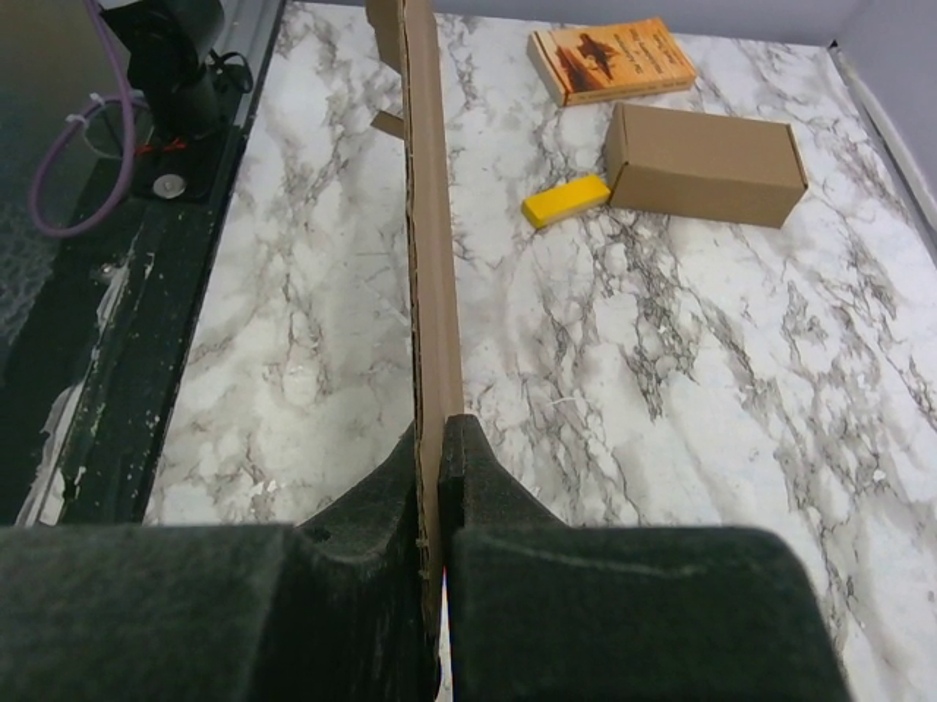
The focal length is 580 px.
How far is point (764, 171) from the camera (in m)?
0.547
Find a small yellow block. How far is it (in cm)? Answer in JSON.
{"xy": [558, 204], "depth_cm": 55.4}
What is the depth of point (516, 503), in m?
0.087
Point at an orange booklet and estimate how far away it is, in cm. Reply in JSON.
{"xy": [587, 65], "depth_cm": 65.6}
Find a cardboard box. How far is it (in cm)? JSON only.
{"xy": [688, 164], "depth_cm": 54.3}
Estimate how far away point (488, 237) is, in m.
0.545
